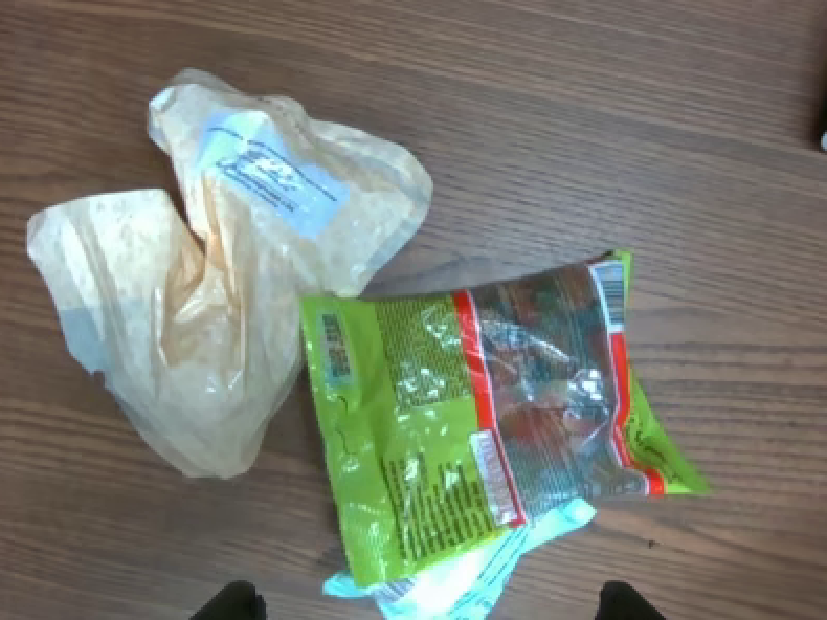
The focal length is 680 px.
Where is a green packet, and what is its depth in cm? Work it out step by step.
Location: (488, 422)
Edge pixels: (325, 445), (628, 370)
Apparent size = √((628 − 325)² + (445 − 370)²) = 312 px
Actual size ≈ 15.7 cm
Distance = focal length × actual size / apparent size = 680 × 15.7 / 312 = 34.2 cm
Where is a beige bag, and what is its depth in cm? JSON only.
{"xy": [306, 195], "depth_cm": 31.1}
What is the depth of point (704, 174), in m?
0.37
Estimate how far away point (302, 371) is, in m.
0.37
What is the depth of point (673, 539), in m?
0.39
